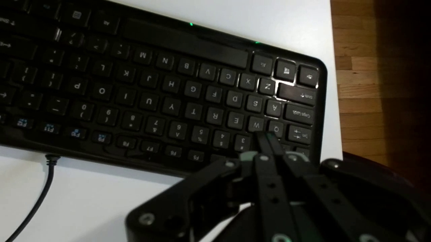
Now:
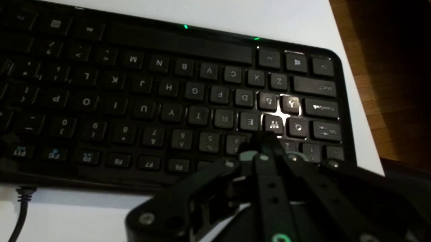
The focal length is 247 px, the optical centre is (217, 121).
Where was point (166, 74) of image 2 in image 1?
[170, 72]
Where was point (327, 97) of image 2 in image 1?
[306, 105]
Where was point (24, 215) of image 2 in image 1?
[51, 179]
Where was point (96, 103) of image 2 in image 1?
[110, 93]
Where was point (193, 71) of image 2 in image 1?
[194, 71]
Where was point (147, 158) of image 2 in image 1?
[149, 143]
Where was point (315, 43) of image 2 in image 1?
[308, 50]
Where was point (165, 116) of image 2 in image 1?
[166, 109]
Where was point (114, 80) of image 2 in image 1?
[126, 73]
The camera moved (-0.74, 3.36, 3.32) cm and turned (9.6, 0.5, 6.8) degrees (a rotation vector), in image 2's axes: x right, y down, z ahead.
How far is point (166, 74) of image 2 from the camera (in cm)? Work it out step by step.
Match in image 1: (170, 72)
Lens distortion: small
With the camera's turn undone = (170, 72) rotated by (-9.6, -0.5, -6.8) degrees = (166, 120)
Parallax in y = 120 - 74 = 46 px
Pixels from centre = 120 - 121 = -1 px
Depth = (focal length * move down - pixels from centre * move ahead) / parallax = (247 * 3.36 - (-1) * 3.32) / 46 = (829.92 - (-3.32)) / 46 = 833.24 / 46 = 18.1 cm
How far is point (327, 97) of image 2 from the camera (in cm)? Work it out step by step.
Match in image 1: (306, 105)
Lens distortion: small
With the camera's turn undone = (306, 105) rotated by (-9.6, -0.5, -6.8) degrees = (303, 136)
Parallax in y = 136 - 97 = 39 px
Pixels from centre = 136 - 121 = 15 px
Depth = (focal length * move down - pixels from centre * move ahead) / parallax = (247 * 3.36 - 15 * 3.32) / 39 = (829.92 - 49.8) / 39 = 780.12 / 39 = 20.0 cm
